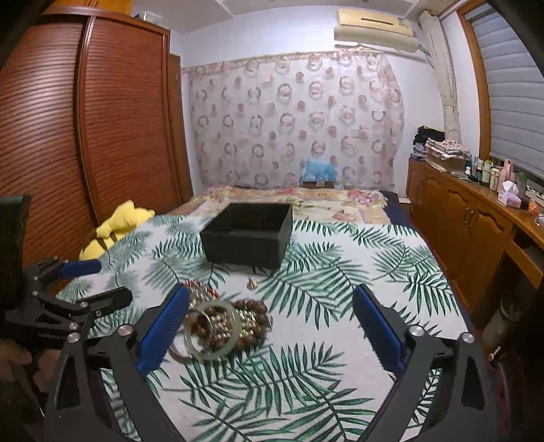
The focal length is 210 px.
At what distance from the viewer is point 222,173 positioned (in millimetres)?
2347

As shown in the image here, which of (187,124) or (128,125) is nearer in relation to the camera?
(128,125)

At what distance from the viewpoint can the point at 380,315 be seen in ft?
0.267

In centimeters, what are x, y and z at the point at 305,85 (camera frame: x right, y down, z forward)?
(34.6, -145.2, 173.0)

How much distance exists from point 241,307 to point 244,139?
85.30 inches

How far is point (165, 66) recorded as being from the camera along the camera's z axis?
100.9cm

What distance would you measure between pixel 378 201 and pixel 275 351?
1.343m

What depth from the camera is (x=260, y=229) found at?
422 mm

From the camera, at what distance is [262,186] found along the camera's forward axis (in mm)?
2316

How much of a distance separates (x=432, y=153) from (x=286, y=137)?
144.2 cm

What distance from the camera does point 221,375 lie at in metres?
0.169

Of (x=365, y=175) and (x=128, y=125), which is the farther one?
(x=365, y=175)

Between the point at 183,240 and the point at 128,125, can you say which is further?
the point at 128,125

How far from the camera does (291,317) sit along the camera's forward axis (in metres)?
0.233

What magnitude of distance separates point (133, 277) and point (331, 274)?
0.335 m

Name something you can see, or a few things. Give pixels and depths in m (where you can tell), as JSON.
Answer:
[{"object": "black box", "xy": [248, 235]}, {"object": "slatted wardrobe", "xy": [102, 136], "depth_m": 0.729}, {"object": "wooden cabinet", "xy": [476, 231]}]

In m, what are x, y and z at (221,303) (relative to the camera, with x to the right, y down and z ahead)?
(-0.056, 0.084, 0.225)

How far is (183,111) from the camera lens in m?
2.067
